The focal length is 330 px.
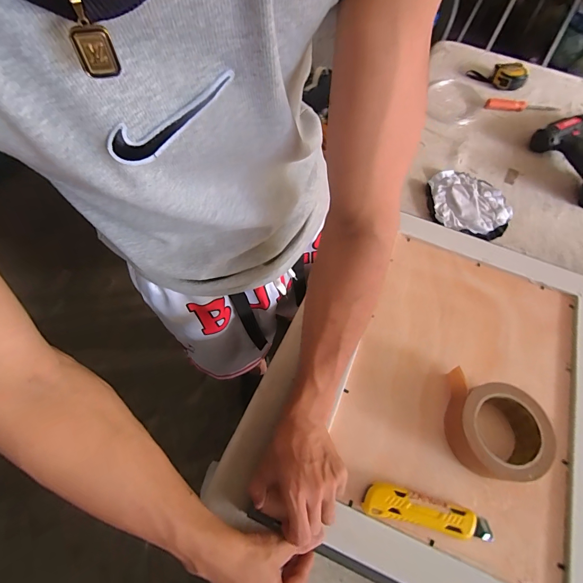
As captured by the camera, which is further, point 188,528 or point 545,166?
point 545,166

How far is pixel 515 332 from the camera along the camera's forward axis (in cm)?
50.3

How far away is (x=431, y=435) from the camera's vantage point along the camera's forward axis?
429mm

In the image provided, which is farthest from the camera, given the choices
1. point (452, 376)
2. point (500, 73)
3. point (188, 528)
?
point (500, 73)

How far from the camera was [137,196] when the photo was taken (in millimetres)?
226

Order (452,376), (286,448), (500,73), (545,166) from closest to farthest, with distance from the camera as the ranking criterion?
(286,448) < (452,376) < (545,166) < (500,73)

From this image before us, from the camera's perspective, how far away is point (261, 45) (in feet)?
0.547

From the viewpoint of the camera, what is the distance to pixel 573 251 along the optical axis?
0.601 metres

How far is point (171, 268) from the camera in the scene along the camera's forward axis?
372 mm

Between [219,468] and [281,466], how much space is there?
12.8 cm

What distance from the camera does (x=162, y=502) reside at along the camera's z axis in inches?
10.95

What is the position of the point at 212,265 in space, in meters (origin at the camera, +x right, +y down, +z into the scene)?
(-0.089, -0.029, 0.377)

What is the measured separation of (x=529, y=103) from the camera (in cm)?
81.1

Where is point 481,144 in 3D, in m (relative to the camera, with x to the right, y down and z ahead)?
(0.424, -0.327, 0.740)

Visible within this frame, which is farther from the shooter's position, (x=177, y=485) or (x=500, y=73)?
(x=500, y=73)

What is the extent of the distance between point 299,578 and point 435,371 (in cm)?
29.4

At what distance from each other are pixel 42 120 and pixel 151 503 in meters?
0.282

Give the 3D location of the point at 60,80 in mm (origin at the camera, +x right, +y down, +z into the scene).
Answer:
(-102, -93, 146)

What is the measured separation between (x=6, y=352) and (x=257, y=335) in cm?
44.2

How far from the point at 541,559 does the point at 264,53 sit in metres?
0.562

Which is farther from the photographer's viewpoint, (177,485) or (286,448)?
(286,448)

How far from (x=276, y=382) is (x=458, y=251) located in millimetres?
380

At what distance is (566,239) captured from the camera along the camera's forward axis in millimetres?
620
